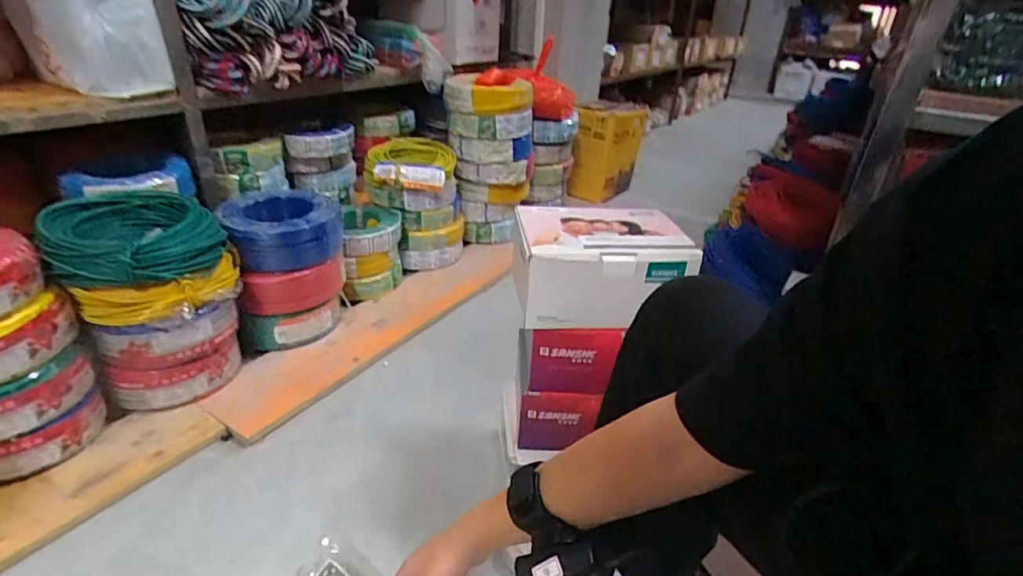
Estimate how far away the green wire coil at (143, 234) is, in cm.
81.8
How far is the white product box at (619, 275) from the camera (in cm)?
70.1
